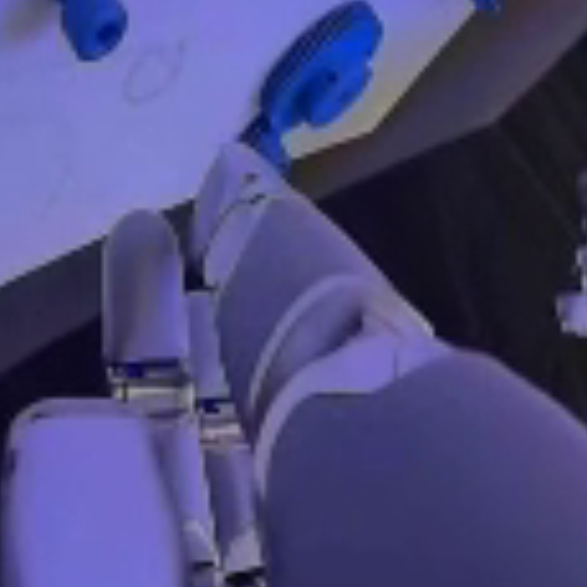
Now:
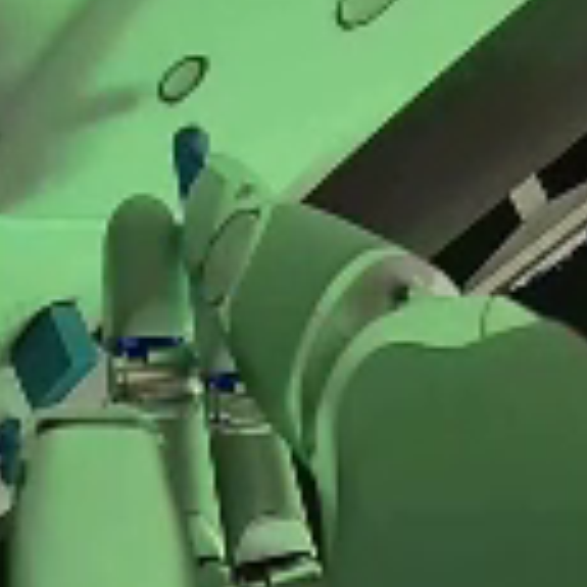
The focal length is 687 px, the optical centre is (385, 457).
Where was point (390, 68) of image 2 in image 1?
out of view
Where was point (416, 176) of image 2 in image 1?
out of view
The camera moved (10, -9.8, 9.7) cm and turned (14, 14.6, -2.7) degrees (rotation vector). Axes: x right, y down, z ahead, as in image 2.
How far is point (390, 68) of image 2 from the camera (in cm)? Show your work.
Same point in image 1: out of view, so can't triangulate
Estimated depth ≈ 20.9 cm
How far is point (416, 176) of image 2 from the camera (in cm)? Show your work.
Same point in image 1: out of view, so can't triangulate
Estimated depth ≈ 36.4 cm
